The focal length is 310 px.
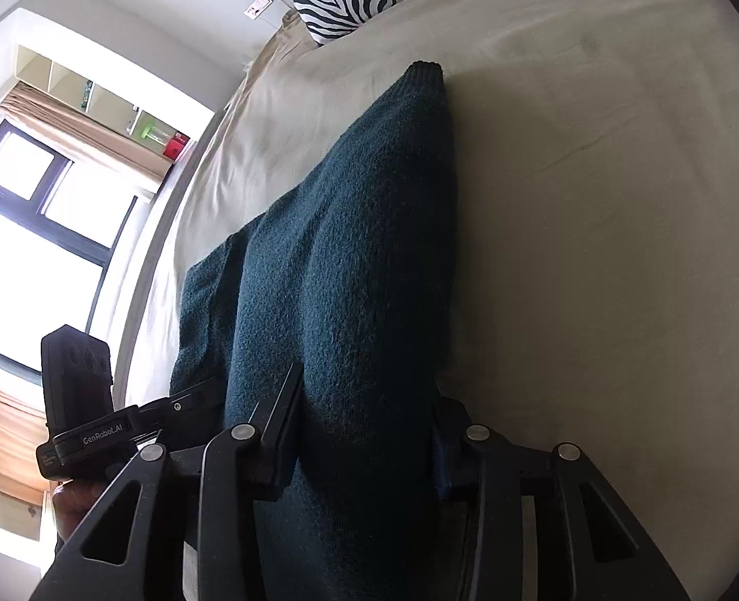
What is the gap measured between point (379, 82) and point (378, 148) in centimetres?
15.9

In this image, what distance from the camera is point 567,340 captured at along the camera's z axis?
88 mm

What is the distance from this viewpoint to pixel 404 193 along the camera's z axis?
104 millimetres

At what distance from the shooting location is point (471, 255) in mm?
122

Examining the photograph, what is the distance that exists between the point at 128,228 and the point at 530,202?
98.24 inches

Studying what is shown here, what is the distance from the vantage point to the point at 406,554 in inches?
2.97

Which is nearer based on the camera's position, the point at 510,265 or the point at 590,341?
the point at 590,341

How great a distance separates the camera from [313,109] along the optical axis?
0.284 m

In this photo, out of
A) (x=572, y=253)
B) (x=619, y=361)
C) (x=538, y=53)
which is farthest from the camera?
(x=538, y=53)

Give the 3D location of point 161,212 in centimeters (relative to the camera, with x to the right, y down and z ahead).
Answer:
(-97.7, -40.8, 120.8)

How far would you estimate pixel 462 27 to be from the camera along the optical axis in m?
0.185

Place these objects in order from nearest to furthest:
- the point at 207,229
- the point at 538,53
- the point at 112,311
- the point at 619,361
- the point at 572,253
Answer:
the point at 619,361
the point at 572,253
the point at 538,53
the point at 207,229
the point at 112,311

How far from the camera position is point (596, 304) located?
85 mm

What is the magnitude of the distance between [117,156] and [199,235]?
2.115 metres

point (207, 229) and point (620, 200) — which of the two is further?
point (207, 229)

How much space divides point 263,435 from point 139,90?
7.089 feet

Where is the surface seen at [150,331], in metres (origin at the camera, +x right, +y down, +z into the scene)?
(-0.322, 0.049, 0.383)

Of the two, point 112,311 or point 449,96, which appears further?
point 112,311

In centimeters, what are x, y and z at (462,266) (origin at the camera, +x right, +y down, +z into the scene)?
(3.7, -1.3, 12.3)

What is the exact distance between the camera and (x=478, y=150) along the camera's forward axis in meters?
0.135

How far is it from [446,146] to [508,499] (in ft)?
0.422

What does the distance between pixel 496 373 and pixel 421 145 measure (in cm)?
9.1

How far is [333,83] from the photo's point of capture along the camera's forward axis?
0.926 feet
